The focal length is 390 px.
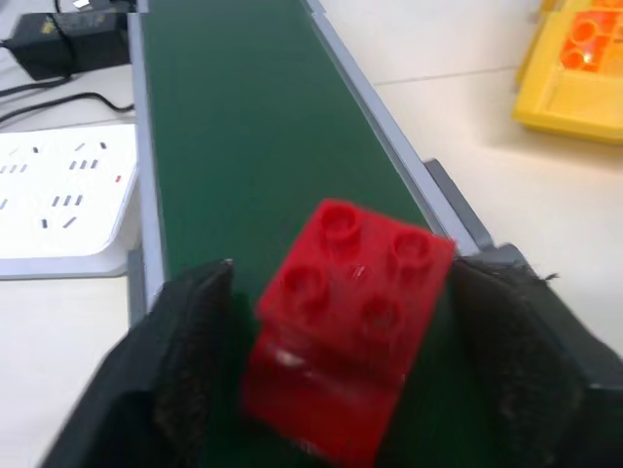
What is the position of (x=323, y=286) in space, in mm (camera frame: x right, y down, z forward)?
(3, 11, 86)

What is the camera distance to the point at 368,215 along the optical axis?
3.77 inches

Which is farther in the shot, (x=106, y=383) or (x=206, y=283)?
(x=206, y=283)

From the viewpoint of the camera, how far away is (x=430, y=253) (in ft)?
0.286

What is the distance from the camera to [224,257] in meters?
0.114

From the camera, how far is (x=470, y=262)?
9.4cm

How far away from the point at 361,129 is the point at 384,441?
0.103 m

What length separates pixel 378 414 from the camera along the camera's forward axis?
0.254 ft

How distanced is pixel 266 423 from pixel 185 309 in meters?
0.037

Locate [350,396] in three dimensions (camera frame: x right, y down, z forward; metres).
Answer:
(0.008, 0.033, 0.079)

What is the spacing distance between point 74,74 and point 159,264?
0.288 m

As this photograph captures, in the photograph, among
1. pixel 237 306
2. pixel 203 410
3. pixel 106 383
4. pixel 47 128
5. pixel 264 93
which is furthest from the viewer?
pixel 47 128

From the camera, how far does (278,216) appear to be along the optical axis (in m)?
0.121

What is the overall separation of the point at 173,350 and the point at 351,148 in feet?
0.317

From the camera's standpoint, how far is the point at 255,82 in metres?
0.165

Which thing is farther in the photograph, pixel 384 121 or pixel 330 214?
pixel 384 121

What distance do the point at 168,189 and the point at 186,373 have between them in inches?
3.18

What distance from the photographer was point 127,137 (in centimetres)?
22.0

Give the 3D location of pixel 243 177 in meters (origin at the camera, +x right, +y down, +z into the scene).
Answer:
(-0.023, -0.020, 0.132)

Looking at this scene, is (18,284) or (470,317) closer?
(470,317)

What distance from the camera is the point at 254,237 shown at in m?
0.117

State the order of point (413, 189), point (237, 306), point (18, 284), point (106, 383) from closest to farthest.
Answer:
point (106, 383)
point (237, 306)
point (413, 189)
point (18, 284)

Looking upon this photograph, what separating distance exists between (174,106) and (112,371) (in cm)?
12.8
